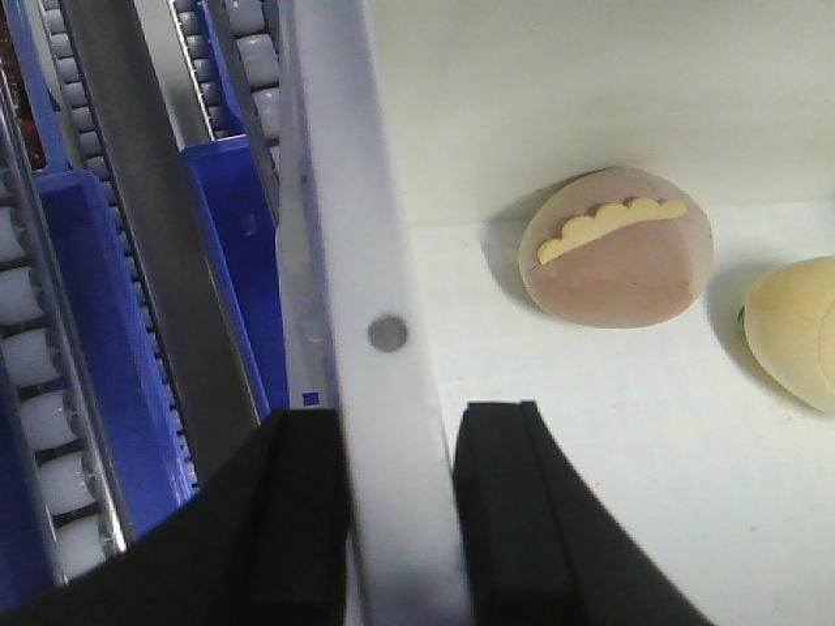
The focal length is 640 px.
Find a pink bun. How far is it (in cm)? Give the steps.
Pixel: (616, 249)
Edges: (518, 247), (713, 247)
Size in pixels = 713 - 518 = 195 px
Physical size ≈ 9.2 cm
Distance from the camera = focal length * physical size / size in pixels = 640 * 9.2 / 195 = 30.2 cm
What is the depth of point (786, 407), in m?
0.34
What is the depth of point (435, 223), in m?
0.34
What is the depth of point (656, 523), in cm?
31.0
